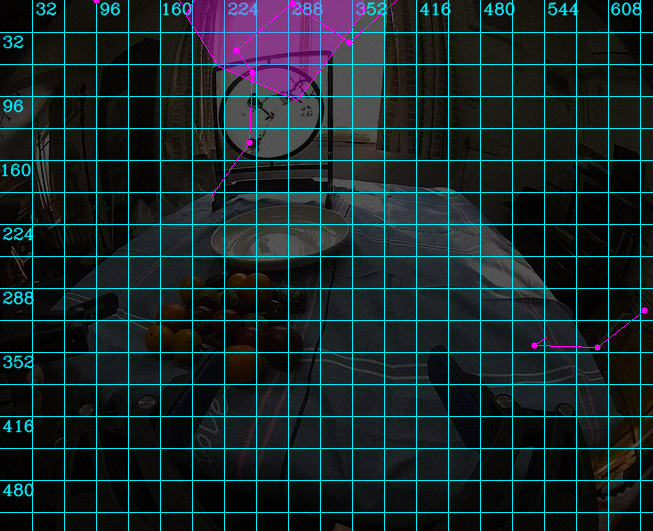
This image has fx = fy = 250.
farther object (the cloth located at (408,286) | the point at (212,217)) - the point at (212,217)
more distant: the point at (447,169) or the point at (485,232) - the point at (447,169)
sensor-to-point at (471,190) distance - 1193 mm
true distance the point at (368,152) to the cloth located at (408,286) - 1139 mm
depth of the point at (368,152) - 1235 mm
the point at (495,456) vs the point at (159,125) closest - the point at (495,456)
